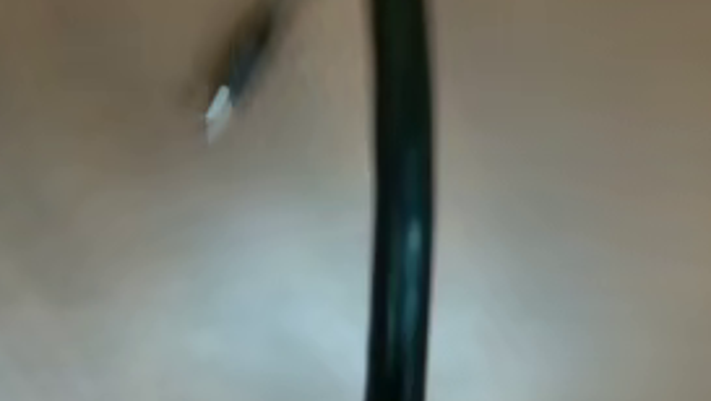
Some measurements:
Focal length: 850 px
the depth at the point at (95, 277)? The depth is 12.5 inches.
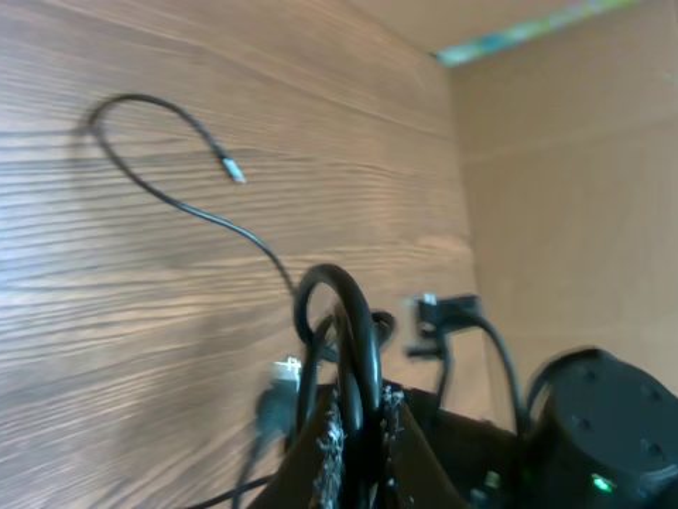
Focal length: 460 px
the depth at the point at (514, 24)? The depth is 34.6 inches.
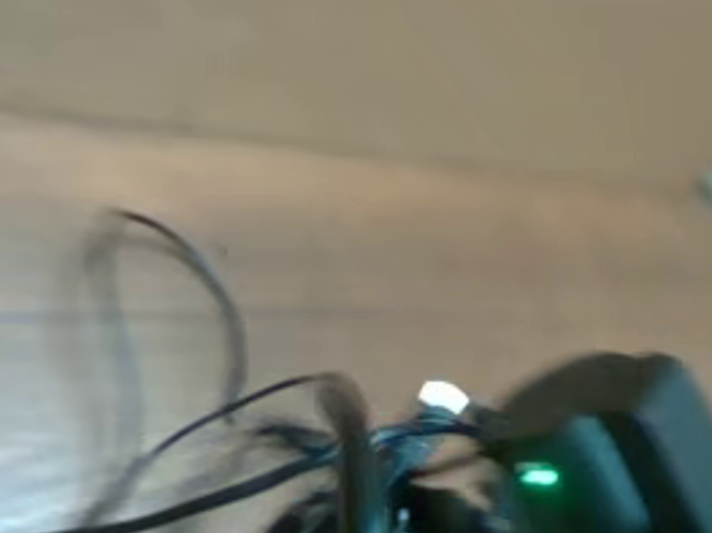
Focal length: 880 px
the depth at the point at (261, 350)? The depth is 24.8 inches.
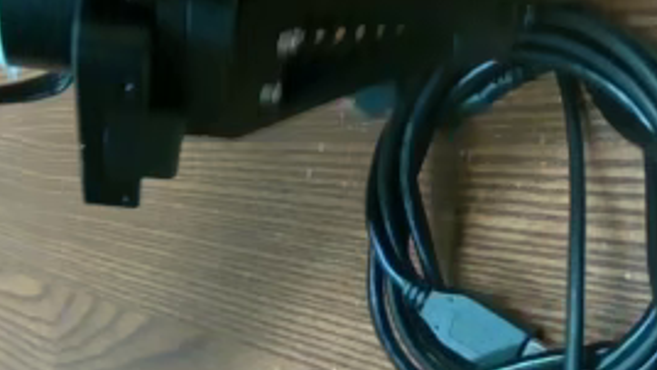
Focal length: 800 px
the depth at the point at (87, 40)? The depth is 5.7 inches.
